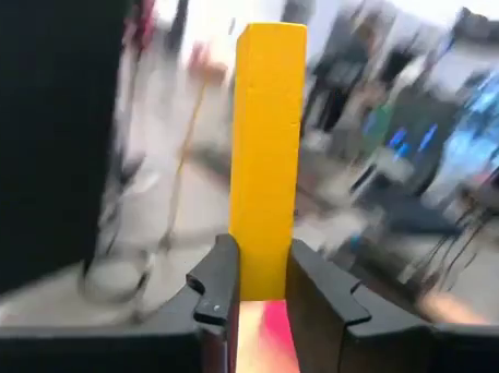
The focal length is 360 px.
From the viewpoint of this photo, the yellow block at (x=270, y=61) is nine centimetres away.
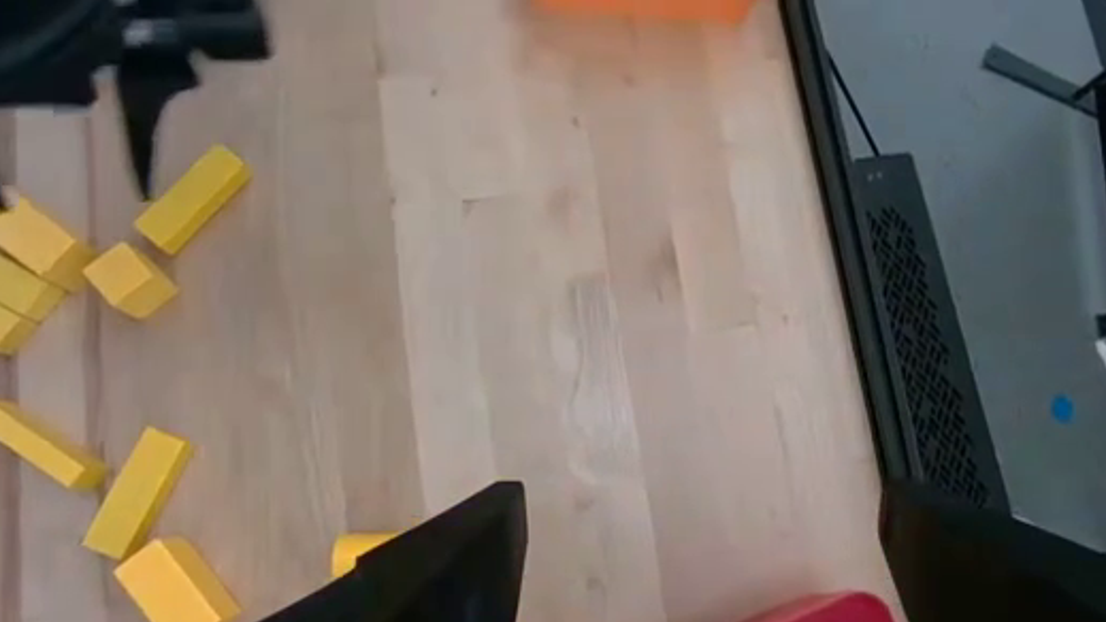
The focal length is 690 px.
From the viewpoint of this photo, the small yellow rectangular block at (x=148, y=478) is forty centimetres away.
